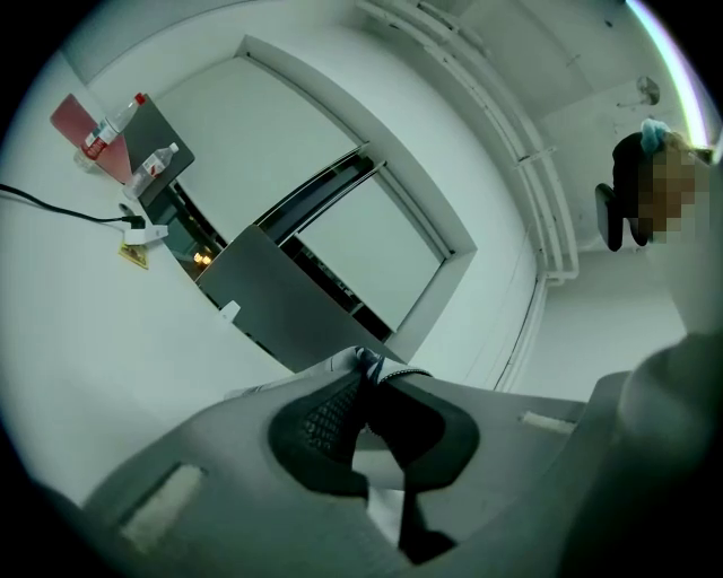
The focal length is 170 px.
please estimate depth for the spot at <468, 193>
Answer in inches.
34.3 inches

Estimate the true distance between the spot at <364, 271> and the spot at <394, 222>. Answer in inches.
12.8 inches

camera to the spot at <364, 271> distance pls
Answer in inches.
32.1 inches

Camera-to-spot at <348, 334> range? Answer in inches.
20.2 inches

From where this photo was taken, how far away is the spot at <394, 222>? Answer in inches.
34.8 inches

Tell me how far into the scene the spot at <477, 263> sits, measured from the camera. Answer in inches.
34.5 inches

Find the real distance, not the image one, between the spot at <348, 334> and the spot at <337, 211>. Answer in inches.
22.3 inches

